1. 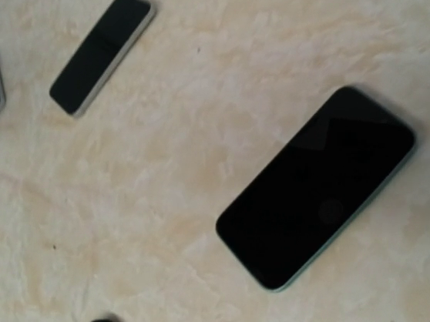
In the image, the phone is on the right.
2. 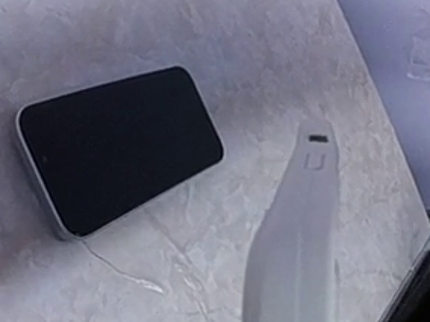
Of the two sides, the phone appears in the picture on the left.
